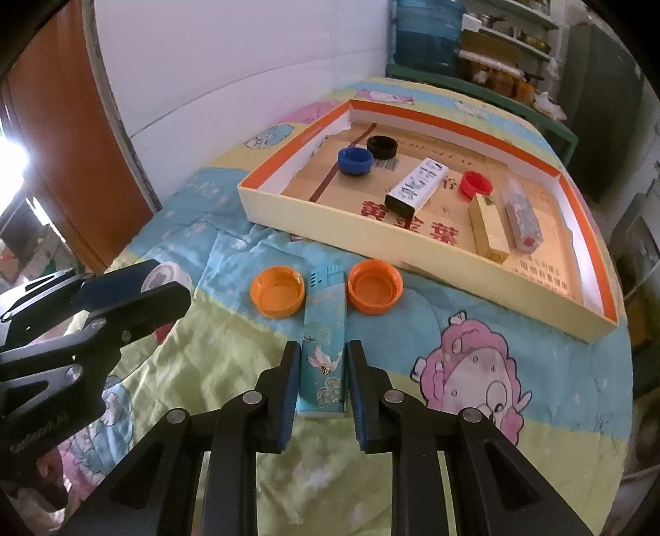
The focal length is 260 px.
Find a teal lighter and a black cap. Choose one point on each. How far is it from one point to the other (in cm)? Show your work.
Teal lighter: pixel (324, 350), depth ≈ 11.7 cm
Black cap: pixel (383, 147), depth ≈ 22.0 cm
Offset in the image plane ≈ 17.3 cm
Depth offset = 22.0 − 11.7 = 10.3 cm
Total distance = √(offset in the image plane² + depth offset²) = √(17.3² + 10.3²) = 20.1 cm
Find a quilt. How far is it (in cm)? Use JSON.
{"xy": [474, 350], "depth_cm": 12.2}
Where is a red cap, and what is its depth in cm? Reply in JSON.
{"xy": [477, 184], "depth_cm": 19.0}
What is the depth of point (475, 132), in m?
0.23
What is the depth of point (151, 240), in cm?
18.2
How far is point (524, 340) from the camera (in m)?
0.12
